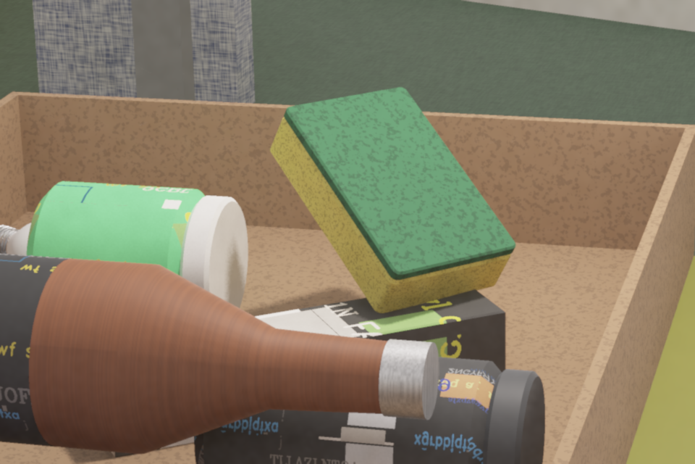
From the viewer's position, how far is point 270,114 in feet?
4.090

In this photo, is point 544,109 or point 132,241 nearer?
point 132,241

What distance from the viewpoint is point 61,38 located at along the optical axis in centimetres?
428.1

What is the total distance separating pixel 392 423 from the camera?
87.9 centimetres

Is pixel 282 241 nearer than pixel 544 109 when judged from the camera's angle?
Yes

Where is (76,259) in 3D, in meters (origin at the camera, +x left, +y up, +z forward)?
(0.109, -0.011, 0.882)

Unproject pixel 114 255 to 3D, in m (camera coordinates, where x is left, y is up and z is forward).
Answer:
(0.115, -0.012, 1.081)

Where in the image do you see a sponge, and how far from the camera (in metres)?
[391, 199], 1.046 metres

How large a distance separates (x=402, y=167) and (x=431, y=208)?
1.08 inches

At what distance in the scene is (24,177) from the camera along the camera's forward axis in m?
1.300

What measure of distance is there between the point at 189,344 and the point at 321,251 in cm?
38.6

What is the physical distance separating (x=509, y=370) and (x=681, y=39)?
3.855 metres

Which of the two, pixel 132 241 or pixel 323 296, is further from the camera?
pixel 323 296

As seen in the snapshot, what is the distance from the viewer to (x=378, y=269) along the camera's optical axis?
1024mm

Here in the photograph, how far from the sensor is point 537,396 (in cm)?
90.2

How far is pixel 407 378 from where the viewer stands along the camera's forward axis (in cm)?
83.7

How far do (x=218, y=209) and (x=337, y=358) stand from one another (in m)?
0.256

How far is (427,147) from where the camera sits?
1.080 metres
